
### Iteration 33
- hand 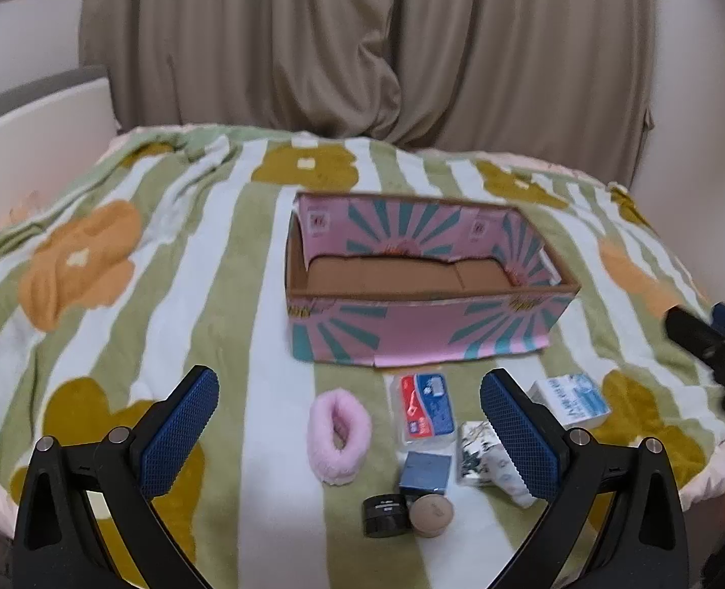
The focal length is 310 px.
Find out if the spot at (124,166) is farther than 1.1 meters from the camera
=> no
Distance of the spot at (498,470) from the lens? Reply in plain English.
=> The spot at (498,470) has a depth from the camera of 0.217 meters.
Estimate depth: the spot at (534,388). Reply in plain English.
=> The camera sees the spot at (534,388) at a depth of 0.286 meters.
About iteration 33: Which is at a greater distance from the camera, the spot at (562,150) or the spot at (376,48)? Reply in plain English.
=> Measured from the camera, the farther of the spot at (562,150) and the spot at (376,48) is the spot at (562,150).
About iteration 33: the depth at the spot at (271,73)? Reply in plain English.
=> The range from the camera to the spot at (271,73) is 0.780 meters.

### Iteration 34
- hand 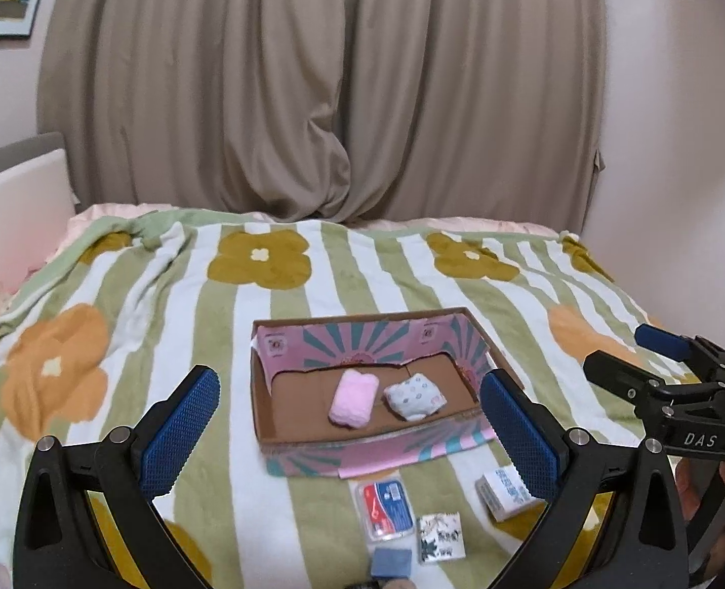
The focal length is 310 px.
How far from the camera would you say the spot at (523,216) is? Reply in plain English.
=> The spot at (523,216) appears at a camera distance of 1.153 meters.
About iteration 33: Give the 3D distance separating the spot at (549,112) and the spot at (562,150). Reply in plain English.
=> The vector from the spot at (549,112) to the spot at (562,150) has a length of 0.165 meters.
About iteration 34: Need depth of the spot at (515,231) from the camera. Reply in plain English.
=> The distance from the camera to the spot at (515,231) comes out to 1.024 meters.
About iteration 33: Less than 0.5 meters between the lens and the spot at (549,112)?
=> no
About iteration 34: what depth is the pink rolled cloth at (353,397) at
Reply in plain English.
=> The range from the camera to the pink rolled cloth at (353,397) is 0.387 meters.
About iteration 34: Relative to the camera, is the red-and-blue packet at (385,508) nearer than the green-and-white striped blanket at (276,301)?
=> yes
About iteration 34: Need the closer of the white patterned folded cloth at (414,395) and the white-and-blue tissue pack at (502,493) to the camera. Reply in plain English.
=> Comparing the white patterned folded cloth at (414,395) and the white-and-blue tissue pack at (502,493), the smaller distance from the camera belongs to the white-and-blue tissue pack.
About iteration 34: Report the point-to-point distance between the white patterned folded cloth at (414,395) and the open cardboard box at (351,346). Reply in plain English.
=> distance from the white patterned folded cloth at (414,395) to the open cardboard box at (351,346) is roughly 0.115 meters
